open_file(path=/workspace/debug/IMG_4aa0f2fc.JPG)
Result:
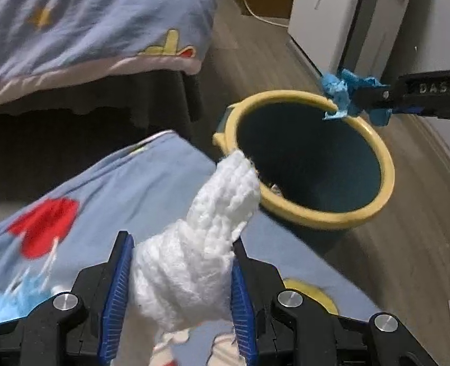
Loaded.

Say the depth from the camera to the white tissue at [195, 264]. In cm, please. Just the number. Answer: 10.3
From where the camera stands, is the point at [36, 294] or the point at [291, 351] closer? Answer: point at [291, 351]
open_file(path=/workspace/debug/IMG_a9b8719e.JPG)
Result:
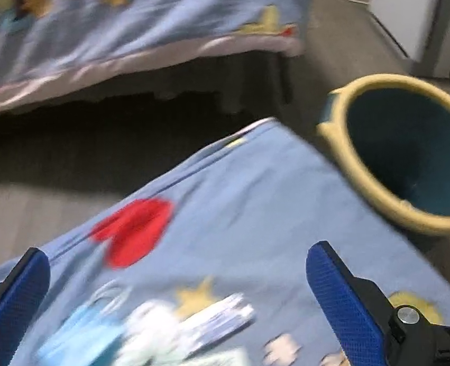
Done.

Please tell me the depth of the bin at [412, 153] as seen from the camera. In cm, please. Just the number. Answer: 50.6
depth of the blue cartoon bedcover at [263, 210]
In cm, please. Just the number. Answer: 34.3
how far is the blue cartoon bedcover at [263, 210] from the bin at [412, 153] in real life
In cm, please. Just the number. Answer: 34.3
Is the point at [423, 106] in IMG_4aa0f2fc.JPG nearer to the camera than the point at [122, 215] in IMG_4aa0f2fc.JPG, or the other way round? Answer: point at [423, 106] in IMG_4aa0f2fc.JPG
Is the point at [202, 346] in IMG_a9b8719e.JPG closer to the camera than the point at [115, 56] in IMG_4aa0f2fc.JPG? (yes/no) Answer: yes
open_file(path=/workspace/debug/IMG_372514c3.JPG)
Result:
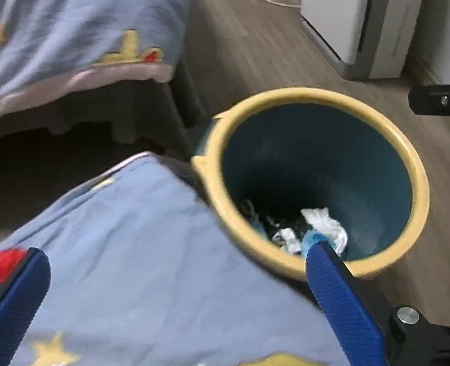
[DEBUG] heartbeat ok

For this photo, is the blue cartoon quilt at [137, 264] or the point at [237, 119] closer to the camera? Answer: blue cartoon quilt at [137, 264]
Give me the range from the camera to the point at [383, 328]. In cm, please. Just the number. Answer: 7.2
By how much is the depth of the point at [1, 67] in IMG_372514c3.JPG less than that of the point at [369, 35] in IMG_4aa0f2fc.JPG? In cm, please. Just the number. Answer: 51.7
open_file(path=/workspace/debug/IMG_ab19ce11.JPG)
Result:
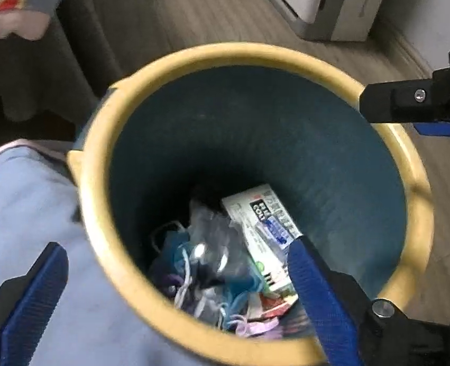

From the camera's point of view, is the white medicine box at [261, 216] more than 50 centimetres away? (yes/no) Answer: no
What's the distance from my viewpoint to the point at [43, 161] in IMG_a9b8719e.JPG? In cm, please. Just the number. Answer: 69.4
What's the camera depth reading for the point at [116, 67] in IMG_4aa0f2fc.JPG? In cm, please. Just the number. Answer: 43.7
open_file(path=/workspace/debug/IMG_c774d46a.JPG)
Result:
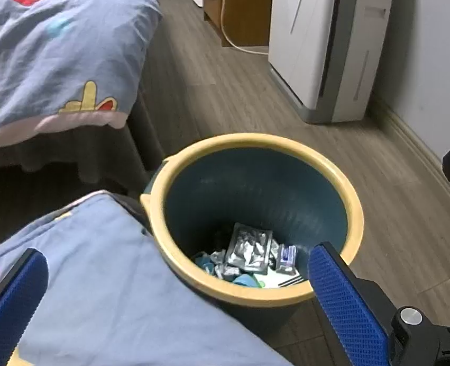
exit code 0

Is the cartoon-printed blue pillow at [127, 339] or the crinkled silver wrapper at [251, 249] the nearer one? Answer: cartoon-printed blue pillow
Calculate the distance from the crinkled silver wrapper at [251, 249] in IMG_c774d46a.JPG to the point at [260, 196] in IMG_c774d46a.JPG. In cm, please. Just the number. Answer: 8.7
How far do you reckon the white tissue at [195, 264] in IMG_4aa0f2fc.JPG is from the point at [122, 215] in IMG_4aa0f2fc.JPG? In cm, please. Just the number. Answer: 28.7
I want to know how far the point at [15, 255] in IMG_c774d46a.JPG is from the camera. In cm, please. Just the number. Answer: 32.1
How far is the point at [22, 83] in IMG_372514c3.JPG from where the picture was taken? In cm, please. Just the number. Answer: 36.3
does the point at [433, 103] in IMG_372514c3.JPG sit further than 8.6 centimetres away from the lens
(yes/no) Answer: yes
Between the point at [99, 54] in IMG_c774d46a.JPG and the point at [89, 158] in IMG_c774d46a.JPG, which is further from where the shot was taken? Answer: point at [89, 158] in IMG_c774d46a.JPG
